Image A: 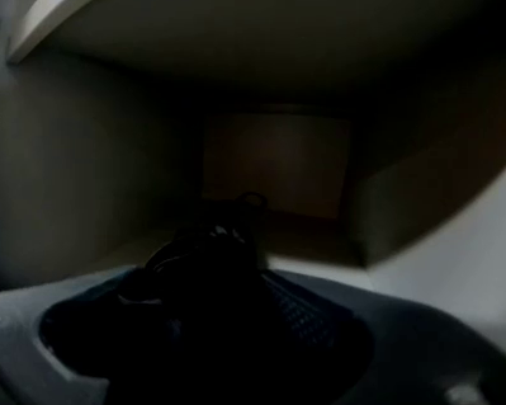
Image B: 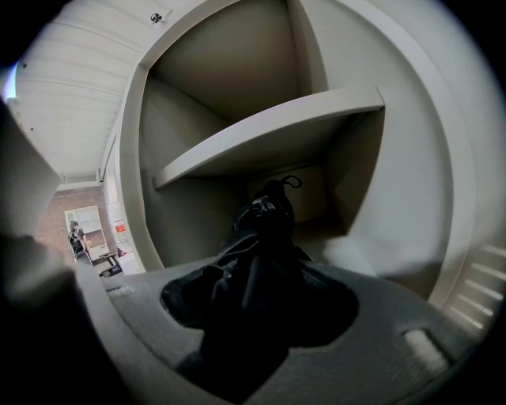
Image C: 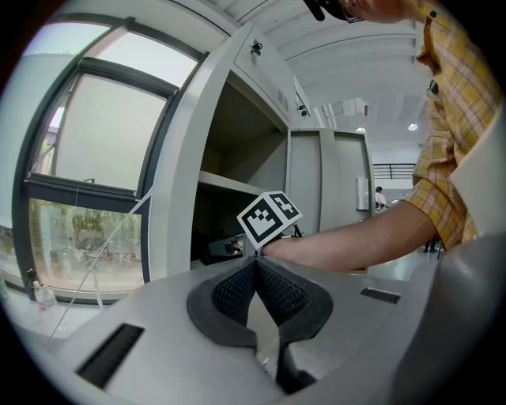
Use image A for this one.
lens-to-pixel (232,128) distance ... 37.8 cm
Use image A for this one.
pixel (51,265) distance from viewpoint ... 10.6 cm
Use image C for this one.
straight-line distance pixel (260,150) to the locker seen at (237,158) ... 13.6 cm
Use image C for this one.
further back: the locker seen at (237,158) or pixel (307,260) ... the locker seen at (237,158)
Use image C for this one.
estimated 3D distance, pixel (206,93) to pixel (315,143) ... 31.8 cm
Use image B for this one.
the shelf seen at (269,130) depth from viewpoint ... 9.1 cm
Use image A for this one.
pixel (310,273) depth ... 22.3 cm
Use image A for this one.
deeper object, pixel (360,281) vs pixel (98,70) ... pixel (360,281)
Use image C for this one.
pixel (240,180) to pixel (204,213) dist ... 25.7 cm
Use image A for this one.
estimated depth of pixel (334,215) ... 39.2 cm
